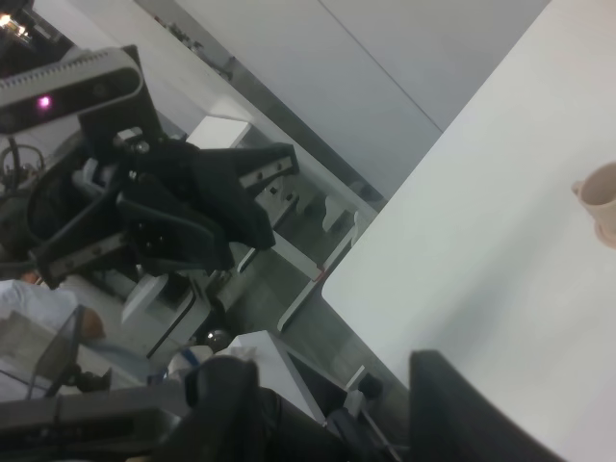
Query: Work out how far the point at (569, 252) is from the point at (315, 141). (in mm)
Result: 1865 mm
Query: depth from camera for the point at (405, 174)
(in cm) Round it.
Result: 225 cm
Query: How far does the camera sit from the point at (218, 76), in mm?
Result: 2175 mm
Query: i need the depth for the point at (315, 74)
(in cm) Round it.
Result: 203 cm
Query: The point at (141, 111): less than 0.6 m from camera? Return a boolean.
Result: true
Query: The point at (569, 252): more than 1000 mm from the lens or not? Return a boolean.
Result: false
